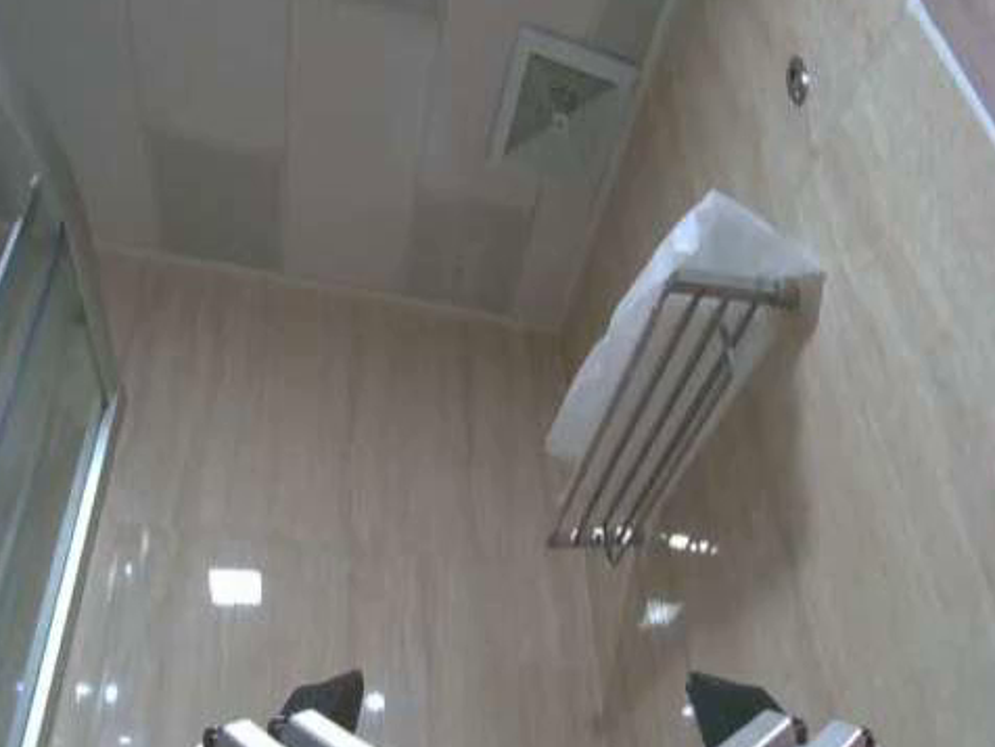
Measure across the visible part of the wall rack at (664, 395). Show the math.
Physical span: about 55.4 cm
Endpoints: (564, 547), (742, 279)
Span in pixels = sqrt((742 - 564)^2 + (547 - 279)^2) = 322 px
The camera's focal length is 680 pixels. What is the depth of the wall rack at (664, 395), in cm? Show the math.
Depth = focal length * physical span / span in pixels = 680 * 55.4 / 322 = 117.0 cm
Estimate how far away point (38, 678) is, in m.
1.205
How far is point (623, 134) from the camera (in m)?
1.595
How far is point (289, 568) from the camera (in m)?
1.473
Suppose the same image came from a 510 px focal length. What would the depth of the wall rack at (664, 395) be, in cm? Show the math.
Depth = focal length * physical span / span in pixels = 510 * 55.4 / 322 = 87.7 cm
